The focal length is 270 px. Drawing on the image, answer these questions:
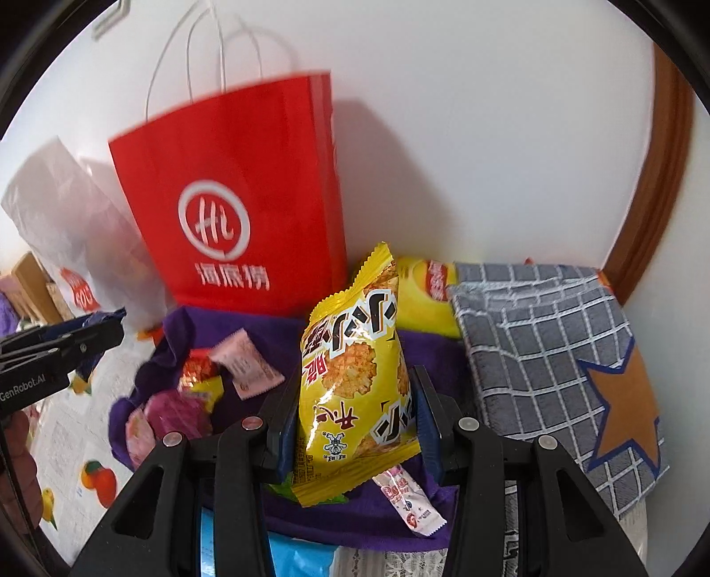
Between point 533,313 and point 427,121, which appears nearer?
point 427,121

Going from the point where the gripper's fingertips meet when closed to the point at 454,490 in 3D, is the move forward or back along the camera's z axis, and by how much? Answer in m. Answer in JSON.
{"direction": "forward", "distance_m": 0.029}

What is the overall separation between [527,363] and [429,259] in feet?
0.629

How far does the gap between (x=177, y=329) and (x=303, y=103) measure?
0.289 m

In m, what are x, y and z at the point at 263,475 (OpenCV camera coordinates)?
(-0.027, 0.049, 0.062)

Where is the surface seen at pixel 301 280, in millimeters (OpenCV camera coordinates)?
(-55, -20, 256)

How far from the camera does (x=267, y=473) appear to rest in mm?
62

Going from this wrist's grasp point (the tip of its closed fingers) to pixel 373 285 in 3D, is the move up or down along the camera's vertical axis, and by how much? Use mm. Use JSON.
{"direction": "up", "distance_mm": 42}

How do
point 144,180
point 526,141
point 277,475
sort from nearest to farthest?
point 277,475, point 144,180, point 526,141

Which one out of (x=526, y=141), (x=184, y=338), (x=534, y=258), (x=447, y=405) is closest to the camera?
(x=447, y=405)

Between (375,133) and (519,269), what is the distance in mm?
235

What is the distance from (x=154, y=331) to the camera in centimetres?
31.7

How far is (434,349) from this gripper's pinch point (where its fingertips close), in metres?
0.153

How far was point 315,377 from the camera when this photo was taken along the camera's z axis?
3.38 inches

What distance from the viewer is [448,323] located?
0.288 m

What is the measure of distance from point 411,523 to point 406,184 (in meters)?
0.339

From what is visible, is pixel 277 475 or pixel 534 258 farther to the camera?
pixel 534 258

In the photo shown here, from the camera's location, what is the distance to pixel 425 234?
0.343 meters

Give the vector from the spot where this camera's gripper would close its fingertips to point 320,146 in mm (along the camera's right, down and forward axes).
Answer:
(-29, -146, 41)

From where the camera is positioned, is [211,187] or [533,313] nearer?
[211,187]

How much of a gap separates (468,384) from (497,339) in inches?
2.07

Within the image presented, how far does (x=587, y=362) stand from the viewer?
9.09 inches

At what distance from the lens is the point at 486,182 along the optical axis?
0.286m

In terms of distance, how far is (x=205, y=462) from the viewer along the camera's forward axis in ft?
0.197

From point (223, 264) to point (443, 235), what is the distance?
0.269 metres

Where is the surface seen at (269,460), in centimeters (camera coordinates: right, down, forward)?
(-2.6, 4.5, 6.5)

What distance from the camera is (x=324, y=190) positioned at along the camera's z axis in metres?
0.196
